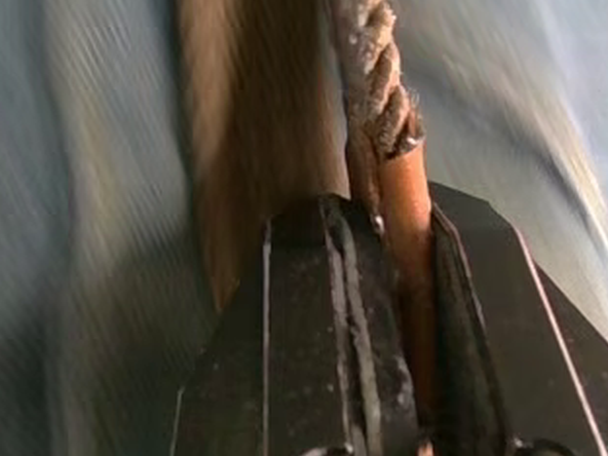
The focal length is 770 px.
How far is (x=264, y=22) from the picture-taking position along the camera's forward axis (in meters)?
0.10

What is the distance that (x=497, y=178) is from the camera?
12.6 centimetres

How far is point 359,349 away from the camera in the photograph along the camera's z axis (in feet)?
0.22

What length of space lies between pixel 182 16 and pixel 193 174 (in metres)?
0.02

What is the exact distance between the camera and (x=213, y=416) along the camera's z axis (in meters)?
0.06

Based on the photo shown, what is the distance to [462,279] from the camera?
70 mm

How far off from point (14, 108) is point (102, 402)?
0.119 ft

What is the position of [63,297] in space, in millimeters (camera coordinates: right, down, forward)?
(-29, 8, 92)

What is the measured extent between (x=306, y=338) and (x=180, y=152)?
0.134ft

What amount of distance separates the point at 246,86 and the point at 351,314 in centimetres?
3.8

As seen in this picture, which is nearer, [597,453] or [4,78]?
[597,453]

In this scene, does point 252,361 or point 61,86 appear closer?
point 252,361

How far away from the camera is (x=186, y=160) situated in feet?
0.32

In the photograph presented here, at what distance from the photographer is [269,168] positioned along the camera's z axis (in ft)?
0.32

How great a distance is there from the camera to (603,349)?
0.07 meters

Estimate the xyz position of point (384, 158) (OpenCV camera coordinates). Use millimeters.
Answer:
(8, -7, 77)

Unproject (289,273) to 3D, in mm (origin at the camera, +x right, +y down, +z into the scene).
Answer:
(-1, 4, 71)

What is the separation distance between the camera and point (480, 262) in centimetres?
7.1

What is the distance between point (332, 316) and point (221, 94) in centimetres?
4.0

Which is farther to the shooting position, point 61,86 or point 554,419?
point 61,86
